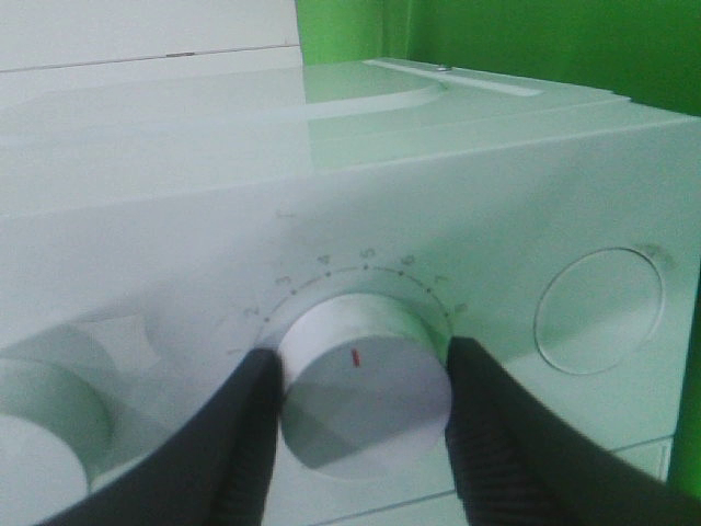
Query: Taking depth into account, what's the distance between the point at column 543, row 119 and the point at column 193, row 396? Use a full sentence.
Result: In the real scene, the point at column 543, row 119 and the point at column 193, row 396 are separated by 10 cm, point to point.
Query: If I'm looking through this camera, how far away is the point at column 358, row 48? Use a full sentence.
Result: The camera sees the point at column 358, row 48 at a depth of 46 cm.
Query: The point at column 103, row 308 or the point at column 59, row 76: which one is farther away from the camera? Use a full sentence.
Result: For the point at column 103, row 308 versus the point at column 59, row 76, the deeper object is the point at column 59, row 76.
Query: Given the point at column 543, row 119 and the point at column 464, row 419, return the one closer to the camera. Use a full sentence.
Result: Comparing the point at column 543, row 119 and the point at column 464, row 419, the smaller distance from the camera belongs to the point at column 464, row 419.
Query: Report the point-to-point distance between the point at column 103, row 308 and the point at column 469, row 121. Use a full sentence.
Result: Between the point at column 103, row 308 and the point at column 469, row 121, the distance is 9 cm.
